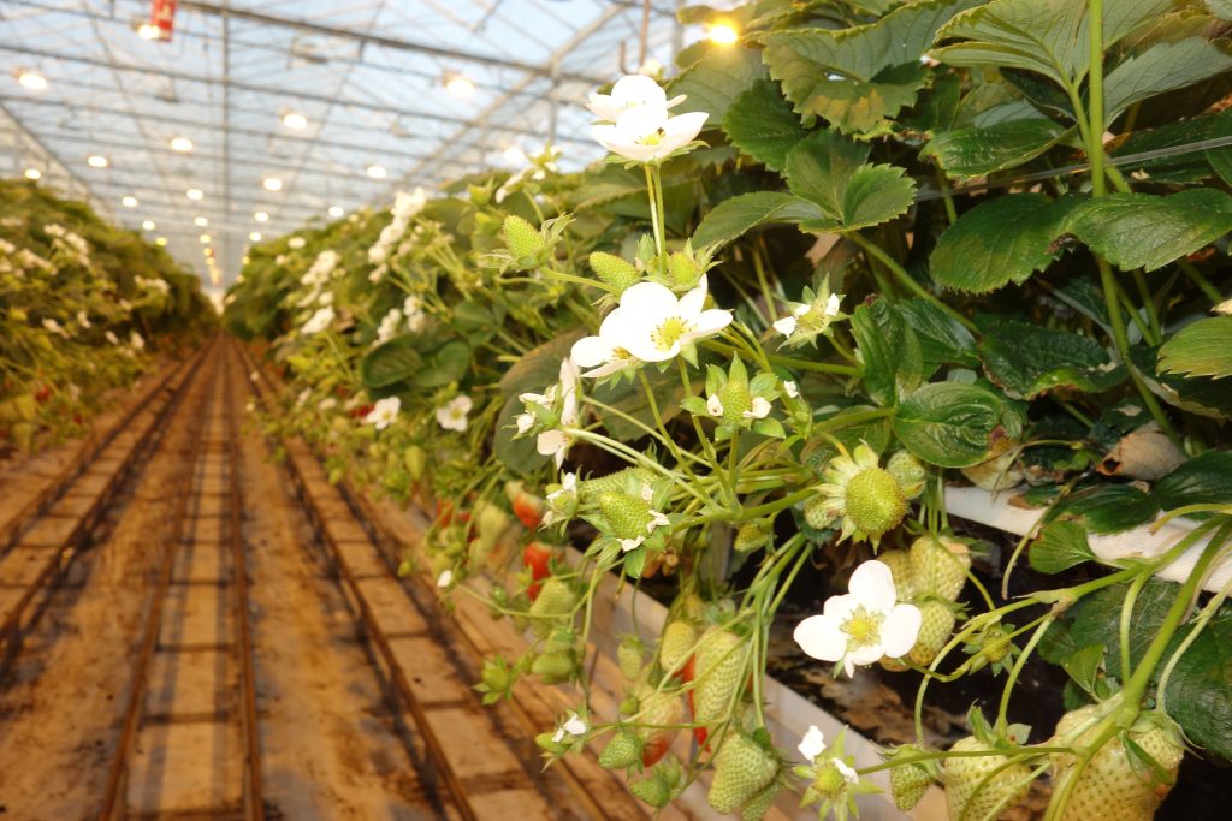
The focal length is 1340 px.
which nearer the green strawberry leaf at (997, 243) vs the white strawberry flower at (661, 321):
The white strawberry flower
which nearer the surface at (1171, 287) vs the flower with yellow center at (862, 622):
The flower with yellow center at (862, 622)
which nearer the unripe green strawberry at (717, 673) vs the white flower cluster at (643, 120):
The white flower cluster
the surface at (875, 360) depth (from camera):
17.7 in
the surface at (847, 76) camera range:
20.2 in
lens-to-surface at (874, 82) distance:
19.7 in
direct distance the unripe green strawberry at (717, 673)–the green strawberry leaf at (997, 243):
6.9 in
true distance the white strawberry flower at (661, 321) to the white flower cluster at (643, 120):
2.3 in
